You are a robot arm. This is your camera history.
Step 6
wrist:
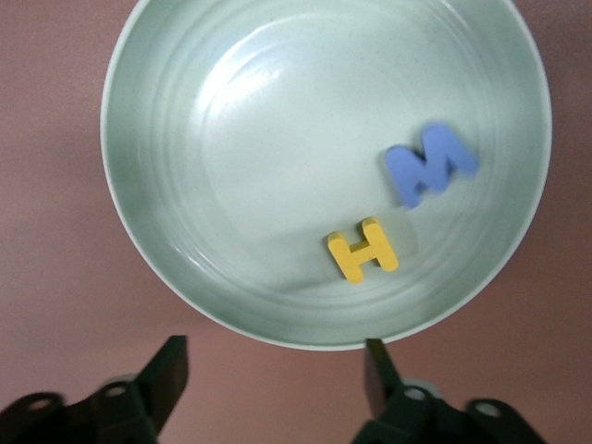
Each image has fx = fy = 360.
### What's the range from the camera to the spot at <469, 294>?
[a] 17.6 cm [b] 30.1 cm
a

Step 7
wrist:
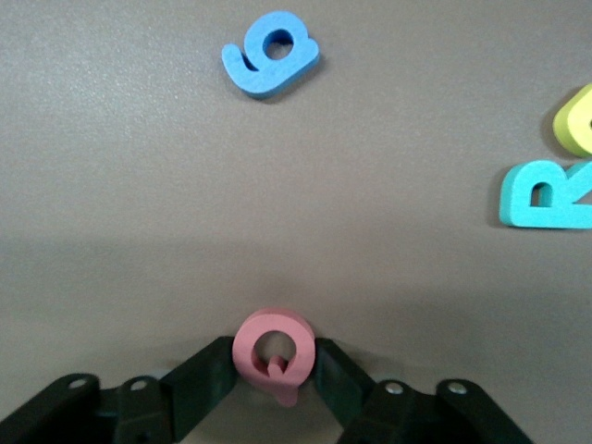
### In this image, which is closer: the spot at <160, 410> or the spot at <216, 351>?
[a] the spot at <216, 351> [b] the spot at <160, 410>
b

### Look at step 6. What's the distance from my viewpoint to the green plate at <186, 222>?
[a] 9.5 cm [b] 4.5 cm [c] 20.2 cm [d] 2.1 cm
c

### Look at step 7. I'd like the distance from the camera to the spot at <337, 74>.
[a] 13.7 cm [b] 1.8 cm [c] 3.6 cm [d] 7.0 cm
a

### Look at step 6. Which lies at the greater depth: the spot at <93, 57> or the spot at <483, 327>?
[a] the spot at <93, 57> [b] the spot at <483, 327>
b

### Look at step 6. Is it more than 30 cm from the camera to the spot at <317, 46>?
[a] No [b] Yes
a

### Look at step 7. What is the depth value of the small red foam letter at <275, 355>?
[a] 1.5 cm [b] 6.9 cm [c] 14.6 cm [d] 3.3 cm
c

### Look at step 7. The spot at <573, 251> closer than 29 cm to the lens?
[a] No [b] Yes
b

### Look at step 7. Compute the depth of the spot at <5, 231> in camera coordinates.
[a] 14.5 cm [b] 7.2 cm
a

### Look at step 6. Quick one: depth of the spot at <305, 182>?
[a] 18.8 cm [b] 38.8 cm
a

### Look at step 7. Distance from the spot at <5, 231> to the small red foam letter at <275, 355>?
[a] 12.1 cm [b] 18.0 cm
a

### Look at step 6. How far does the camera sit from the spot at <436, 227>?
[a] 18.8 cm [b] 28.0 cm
a

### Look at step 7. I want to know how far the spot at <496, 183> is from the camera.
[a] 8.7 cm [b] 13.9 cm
b

